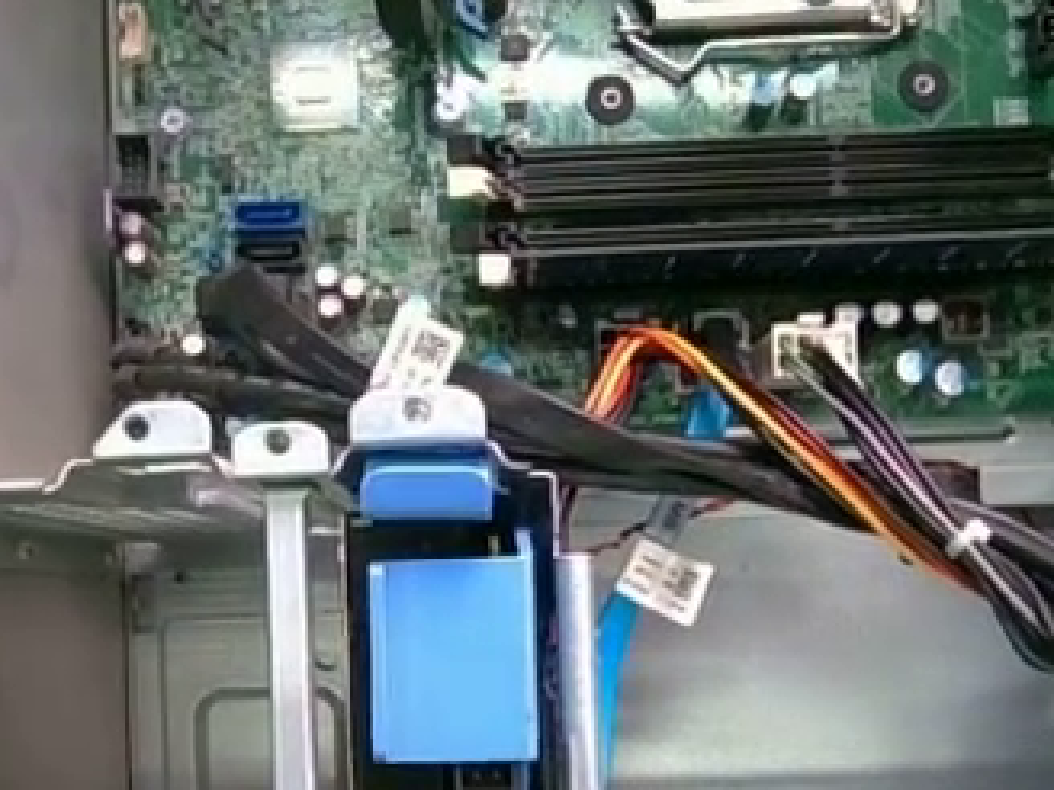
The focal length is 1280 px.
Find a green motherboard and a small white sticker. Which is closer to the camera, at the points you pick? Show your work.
Green motherboard: at (261, 78), depth ≈ 30.4 cm
Small white sticker: at (666, 582), depth ≈ 26.2 cm
Compare the depths: 26.2 < 30.4
Answer: small white sticker
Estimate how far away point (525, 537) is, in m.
0.168
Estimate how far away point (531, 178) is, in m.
0.295
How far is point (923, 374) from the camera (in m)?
0.293
